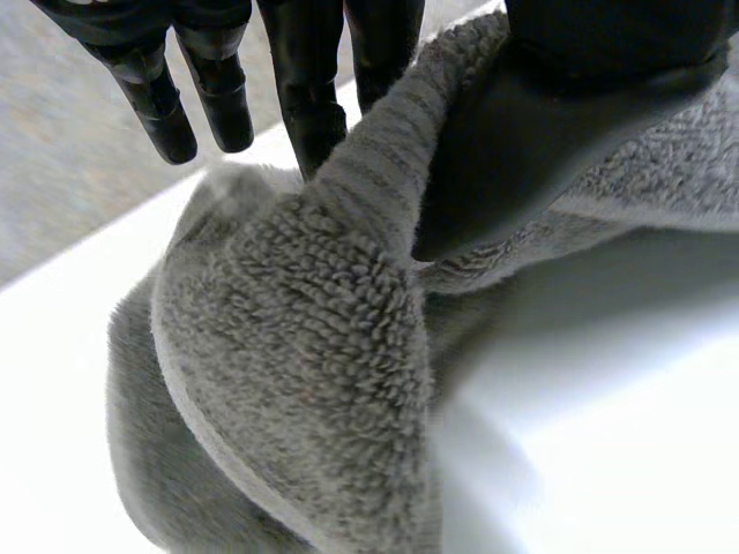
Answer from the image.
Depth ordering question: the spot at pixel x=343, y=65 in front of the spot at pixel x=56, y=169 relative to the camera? no
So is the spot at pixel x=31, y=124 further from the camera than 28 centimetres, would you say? yes
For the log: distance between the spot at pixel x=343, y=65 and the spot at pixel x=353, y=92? About 6.6 centimetres.
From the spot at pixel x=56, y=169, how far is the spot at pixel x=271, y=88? Roughly 31.8 centimetres in a straight line.
